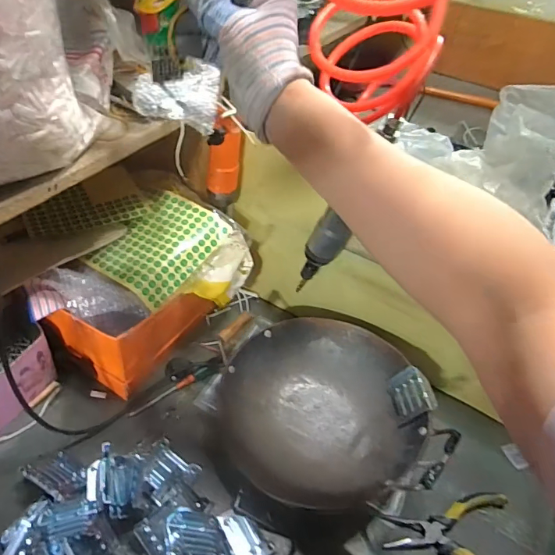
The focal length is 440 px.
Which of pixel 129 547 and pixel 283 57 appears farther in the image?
pixel 129 547

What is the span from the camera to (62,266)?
1.562 feet

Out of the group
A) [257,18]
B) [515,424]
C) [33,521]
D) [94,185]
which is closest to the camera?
[515,424]

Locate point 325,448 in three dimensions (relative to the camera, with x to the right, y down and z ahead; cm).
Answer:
(5.6, 21.0, 55.0)

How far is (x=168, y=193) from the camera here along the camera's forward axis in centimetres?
58.6

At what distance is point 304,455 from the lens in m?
0.535

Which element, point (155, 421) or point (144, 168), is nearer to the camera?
point (155, 421)

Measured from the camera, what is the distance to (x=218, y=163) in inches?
21.92

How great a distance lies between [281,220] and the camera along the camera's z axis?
61.2 cm

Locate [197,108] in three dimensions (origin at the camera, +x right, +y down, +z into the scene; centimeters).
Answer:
(-8.5, -17.6, 44.5)

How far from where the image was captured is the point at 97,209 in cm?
54.6

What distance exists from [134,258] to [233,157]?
18.0 centimetres

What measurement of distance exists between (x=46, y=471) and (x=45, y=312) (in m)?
0.176

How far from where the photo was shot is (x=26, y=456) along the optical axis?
479 millimetres

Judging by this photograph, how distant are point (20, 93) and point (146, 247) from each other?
0.274 metres

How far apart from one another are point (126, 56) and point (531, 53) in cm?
142.5

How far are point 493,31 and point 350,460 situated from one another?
59.39 inches

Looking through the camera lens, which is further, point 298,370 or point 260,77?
point 298,370

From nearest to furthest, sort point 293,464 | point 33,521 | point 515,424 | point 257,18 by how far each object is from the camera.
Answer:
point 515,424
point 257,18
point 33,521
point 293,464

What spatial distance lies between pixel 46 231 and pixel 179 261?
0.163 m

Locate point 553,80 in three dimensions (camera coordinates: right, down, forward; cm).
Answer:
(80.6, -58.4, 141.5)

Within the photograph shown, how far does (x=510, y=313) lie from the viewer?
0.900ft

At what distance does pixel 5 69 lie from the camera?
260 millimetres
